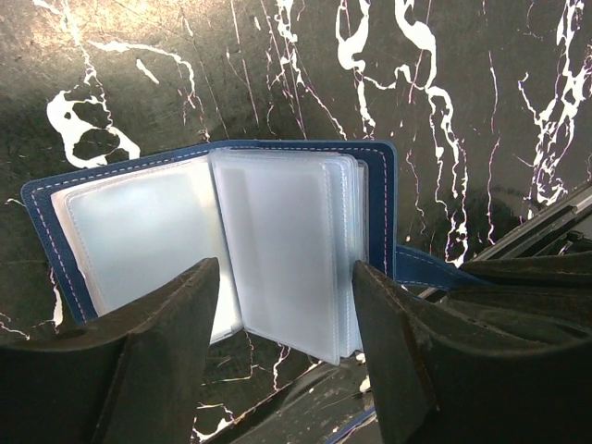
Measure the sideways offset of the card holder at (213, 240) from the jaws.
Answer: Left: 34 mm.
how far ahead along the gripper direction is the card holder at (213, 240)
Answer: 22 mm.
